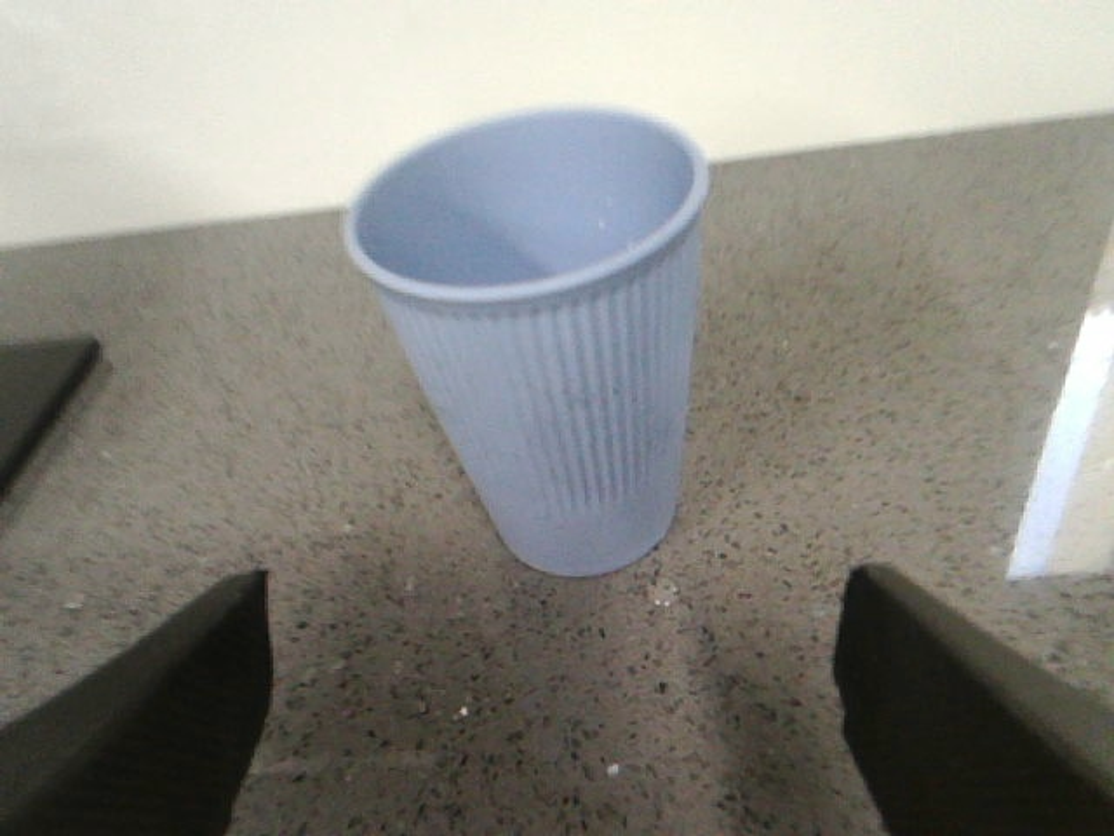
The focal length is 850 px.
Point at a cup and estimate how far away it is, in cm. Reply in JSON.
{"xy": [538, 349], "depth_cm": 17.2}
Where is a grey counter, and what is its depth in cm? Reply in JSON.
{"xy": [838, 349], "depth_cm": 30.0}
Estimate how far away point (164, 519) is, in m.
0.286
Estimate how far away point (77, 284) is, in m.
0.418
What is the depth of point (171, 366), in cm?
35.5
